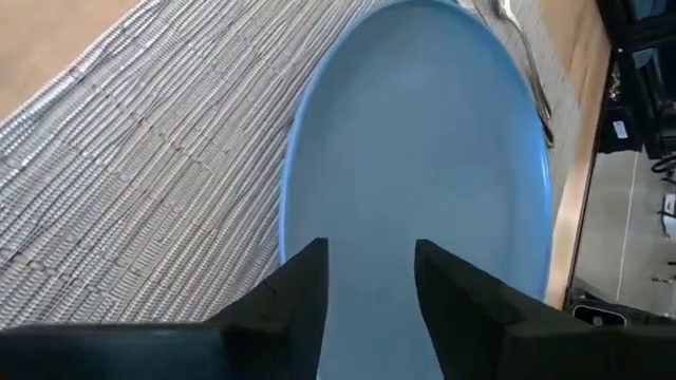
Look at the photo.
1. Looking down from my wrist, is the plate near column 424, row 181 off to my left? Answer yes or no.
no
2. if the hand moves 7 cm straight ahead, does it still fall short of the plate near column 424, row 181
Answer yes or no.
yes
